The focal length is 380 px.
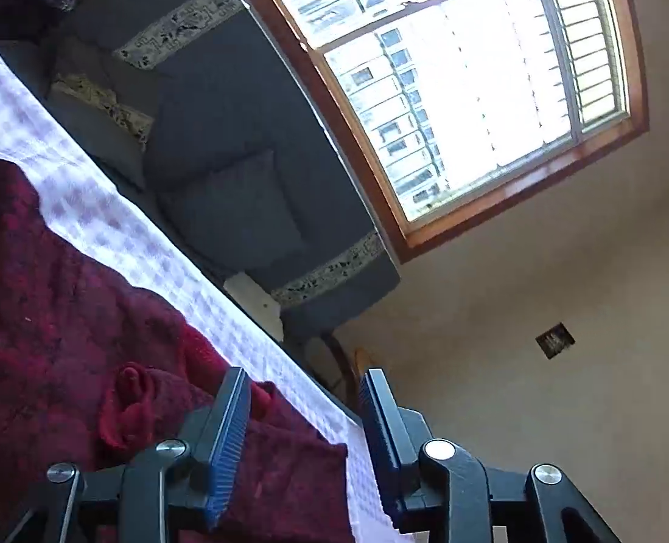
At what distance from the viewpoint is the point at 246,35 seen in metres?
0.904

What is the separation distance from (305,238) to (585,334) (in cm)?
155.5

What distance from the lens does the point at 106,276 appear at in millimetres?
257

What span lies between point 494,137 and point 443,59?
1.573ft

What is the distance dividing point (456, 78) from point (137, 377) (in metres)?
1.650

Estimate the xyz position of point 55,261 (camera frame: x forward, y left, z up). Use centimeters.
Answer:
(20.8, 19.4, 0.8)

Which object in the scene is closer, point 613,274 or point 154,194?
point 154,194

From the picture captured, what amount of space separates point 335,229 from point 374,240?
173 millimetres

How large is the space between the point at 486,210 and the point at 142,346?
5.455ft

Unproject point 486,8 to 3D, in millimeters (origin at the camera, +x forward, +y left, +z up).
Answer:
(1203, -677, 1117)

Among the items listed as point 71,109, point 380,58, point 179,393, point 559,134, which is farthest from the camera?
point 559,134

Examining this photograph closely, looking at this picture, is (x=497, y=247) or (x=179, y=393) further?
(x=497, y=247)

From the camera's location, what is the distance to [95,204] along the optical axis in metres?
0.287

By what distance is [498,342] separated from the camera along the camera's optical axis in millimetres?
1878

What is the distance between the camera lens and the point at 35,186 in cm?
21.3

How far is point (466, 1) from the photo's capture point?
117.5cm

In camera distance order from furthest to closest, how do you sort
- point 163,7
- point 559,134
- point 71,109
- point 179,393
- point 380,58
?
point 559,134, point 380,58, point 163,7, point 71,109, point 179,393

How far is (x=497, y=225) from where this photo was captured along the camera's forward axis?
1694mm

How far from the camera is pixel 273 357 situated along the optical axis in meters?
0.523

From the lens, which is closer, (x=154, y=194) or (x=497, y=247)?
(x=154, y=194)

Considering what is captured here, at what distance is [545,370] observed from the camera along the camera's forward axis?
1.643 m

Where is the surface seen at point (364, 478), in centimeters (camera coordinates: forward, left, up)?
(61.3, -6.2, -38.2)

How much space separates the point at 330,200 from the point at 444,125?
2.425 ft
